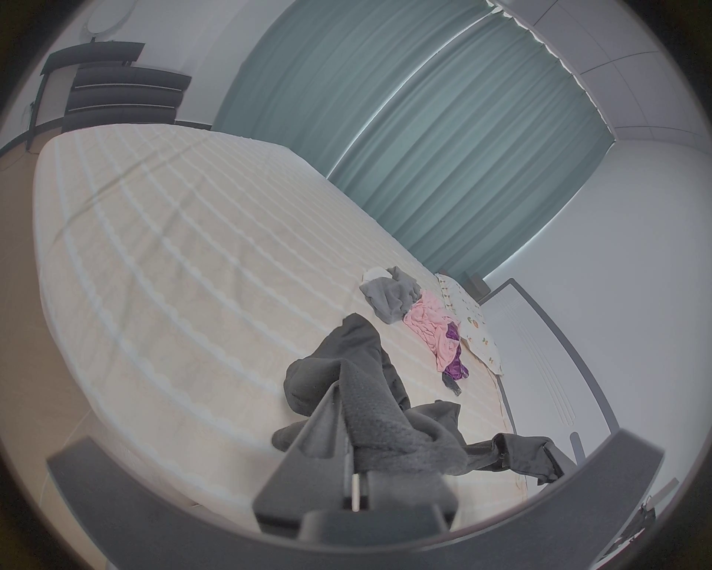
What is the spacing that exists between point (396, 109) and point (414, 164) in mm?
482

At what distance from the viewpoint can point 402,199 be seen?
1.521 metres

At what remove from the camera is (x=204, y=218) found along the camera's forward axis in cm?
33.0

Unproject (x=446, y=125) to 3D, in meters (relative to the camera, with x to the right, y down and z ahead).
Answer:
(0.715, -1.248, 1.143)

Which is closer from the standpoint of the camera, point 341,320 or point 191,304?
point 191,304

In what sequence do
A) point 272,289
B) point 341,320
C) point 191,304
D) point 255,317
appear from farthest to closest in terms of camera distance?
point 341,320
point 272,289
point 255,317
point 191,304

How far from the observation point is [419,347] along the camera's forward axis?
571 millimetres

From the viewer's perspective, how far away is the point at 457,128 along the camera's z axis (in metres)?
1.131

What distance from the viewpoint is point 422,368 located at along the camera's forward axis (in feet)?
1.646

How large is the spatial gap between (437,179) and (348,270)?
1329 millimetres

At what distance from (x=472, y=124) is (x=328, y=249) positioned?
1604mm

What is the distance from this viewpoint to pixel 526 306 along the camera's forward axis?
1.002 meters

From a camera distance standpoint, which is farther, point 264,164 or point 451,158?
point 451,158

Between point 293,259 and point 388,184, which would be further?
point 388,184

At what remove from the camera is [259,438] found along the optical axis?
7.18 inches

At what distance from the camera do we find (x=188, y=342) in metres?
0.197

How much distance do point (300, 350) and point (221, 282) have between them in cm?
17.6

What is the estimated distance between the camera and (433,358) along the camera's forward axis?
1.917 feet

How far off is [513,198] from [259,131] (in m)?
2.485

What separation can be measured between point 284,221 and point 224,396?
0.470 metres

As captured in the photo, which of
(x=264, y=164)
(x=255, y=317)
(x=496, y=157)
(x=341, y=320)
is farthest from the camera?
(x=496, y=157)

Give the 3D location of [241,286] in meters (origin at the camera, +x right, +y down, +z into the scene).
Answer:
(-0.199, 0.003, 0.307)

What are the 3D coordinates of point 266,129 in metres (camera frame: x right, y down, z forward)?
(-0.891, -1.561, 1.494)
